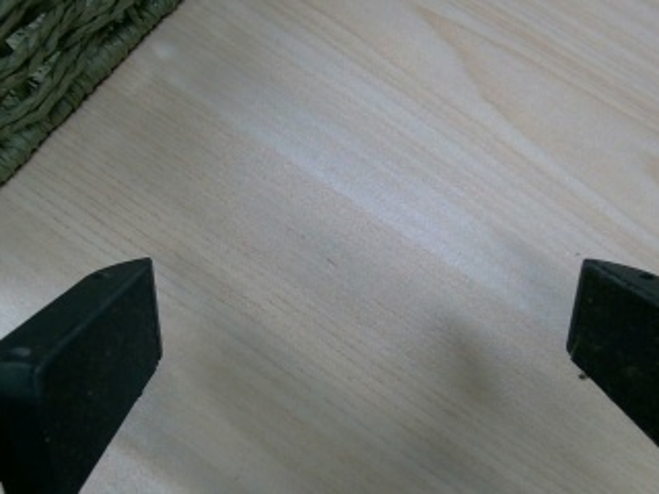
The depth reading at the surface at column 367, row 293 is five inches.
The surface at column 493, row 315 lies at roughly five inches from the camera.
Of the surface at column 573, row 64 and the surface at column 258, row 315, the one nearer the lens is the surface at column 258, row 315.
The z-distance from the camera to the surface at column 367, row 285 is five inches.
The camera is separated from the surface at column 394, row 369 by five inches.
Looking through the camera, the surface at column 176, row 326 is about five inches away.
